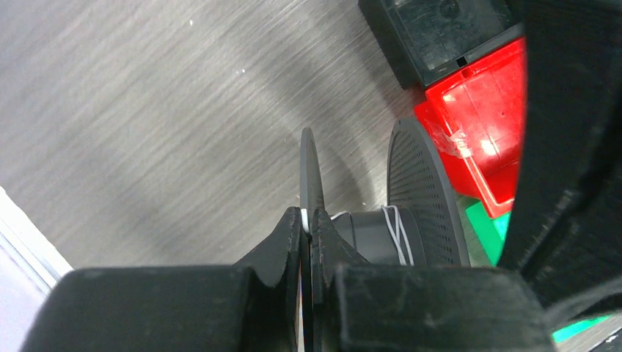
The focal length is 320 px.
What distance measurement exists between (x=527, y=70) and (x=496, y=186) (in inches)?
10.12

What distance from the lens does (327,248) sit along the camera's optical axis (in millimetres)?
93

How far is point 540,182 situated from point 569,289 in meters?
0.028

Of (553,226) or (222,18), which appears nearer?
(553,226)

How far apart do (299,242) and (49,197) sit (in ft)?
1.195

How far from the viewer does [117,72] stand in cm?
32.7

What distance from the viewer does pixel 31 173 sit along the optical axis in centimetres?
33.5

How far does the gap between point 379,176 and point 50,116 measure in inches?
13.88

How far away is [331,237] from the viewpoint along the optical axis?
0.103 metres

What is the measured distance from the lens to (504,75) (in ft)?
1.060

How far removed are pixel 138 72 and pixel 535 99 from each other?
356 mm

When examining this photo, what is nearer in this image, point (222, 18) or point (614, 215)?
point (614, 215)

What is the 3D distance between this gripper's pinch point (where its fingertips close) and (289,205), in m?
0.190

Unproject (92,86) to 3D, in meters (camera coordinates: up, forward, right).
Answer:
(0.096, 0.328, -0.228)

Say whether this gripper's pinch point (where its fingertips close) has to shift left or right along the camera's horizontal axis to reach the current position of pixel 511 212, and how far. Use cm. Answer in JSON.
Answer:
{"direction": "right", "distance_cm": 6.1}

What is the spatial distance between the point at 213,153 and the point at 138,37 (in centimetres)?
14.2

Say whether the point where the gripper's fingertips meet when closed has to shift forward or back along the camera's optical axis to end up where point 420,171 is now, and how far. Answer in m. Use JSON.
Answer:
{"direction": "forward", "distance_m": 0.030}

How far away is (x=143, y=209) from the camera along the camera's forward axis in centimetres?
33.8

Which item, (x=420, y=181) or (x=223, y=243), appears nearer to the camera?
(x=420, y=181)

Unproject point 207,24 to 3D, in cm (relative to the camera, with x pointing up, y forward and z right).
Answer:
(15.7, 32.3, -10.6)

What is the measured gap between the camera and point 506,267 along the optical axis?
0.318ft

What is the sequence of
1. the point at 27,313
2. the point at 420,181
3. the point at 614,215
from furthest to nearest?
the point at 27,313, the point at 420,181, the point at 614,215

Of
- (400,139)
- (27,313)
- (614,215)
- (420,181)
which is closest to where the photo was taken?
(614,215)

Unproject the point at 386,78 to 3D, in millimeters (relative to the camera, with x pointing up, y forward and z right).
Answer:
(103, 326, 78)

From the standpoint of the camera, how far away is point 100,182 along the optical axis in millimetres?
336

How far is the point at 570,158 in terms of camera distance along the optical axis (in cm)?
7.0

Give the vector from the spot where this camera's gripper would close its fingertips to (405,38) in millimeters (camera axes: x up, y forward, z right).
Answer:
(127, 98, 77)
